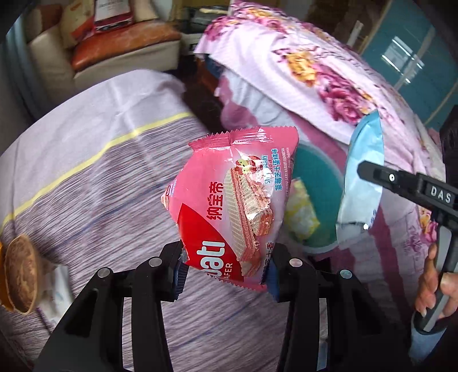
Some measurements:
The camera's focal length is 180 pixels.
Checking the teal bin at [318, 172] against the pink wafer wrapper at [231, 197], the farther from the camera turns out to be the teal bin.
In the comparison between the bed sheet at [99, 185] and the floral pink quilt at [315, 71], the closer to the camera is the bed sheet.
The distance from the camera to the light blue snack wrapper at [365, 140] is 126mm.
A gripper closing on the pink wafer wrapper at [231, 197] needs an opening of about 64mm.
